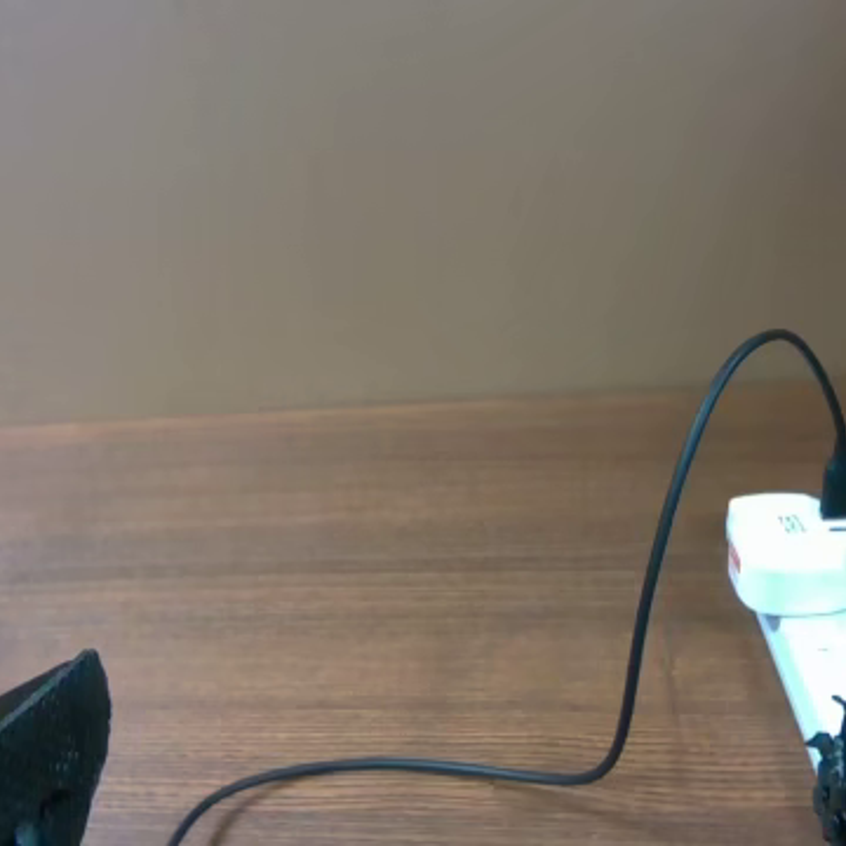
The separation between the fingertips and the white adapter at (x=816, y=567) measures 273 mm.
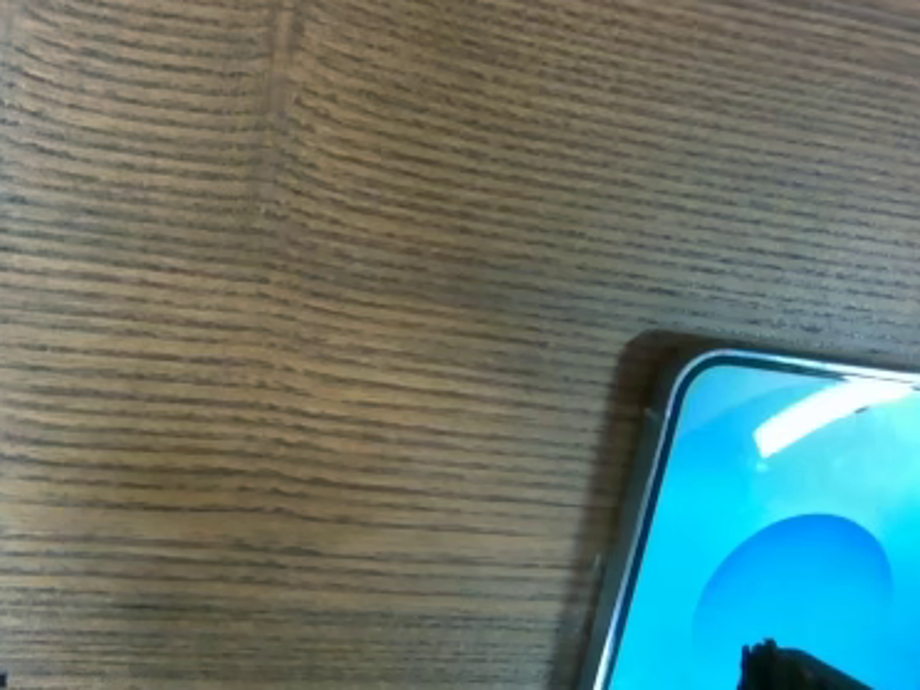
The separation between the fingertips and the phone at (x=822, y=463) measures 90 mm.
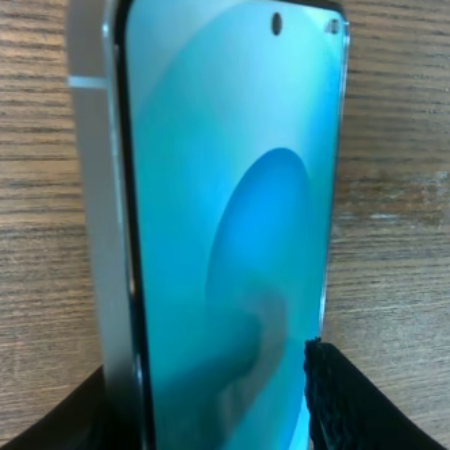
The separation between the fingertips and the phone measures 62 mm.
